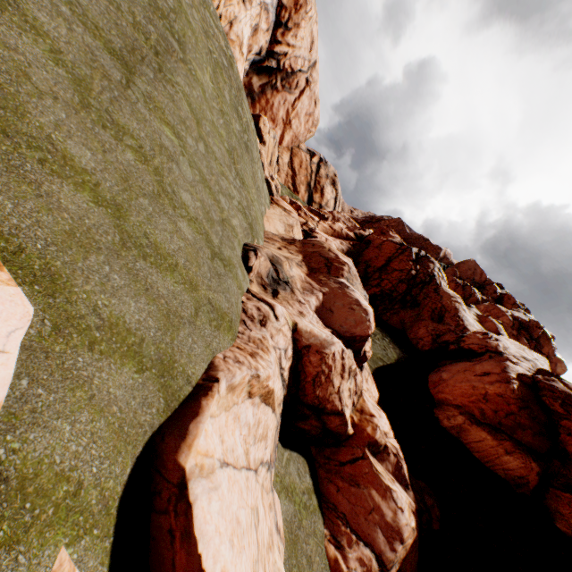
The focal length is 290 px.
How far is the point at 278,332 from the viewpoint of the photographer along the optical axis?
44.2 feet

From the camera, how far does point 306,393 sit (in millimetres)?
14547

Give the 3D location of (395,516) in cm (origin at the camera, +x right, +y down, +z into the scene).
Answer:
(542, 1139, 1415)

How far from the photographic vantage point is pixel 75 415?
5.13m

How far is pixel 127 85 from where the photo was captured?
34.7 ft

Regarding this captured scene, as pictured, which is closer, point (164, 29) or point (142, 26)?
point (142, 26)

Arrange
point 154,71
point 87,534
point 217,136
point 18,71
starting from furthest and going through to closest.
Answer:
point 217,136 > point 154,71 > point 18,71 > point 87,534

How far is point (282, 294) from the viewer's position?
1694 centimetres

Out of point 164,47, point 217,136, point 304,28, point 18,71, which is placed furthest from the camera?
point 304,28

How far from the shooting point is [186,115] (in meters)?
13.8

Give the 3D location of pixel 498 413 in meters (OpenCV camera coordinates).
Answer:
(16.36, 9.82, 22.05)

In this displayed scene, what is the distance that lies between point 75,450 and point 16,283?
3139 mm

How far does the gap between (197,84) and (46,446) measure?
17817 mm

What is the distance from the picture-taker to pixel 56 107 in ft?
24.6

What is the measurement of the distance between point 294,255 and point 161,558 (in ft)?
58.4

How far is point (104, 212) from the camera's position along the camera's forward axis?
7.55 meters

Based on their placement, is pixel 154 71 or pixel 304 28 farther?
pixel 304 28

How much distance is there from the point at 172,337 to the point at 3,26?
28.6 ft

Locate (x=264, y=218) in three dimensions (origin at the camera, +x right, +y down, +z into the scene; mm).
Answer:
(-1920, -6168, 26141)

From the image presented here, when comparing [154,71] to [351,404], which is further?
[351,404]

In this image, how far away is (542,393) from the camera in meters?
22.4

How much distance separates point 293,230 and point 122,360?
2504 cm

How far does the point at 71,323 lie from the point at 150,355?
2.00 m
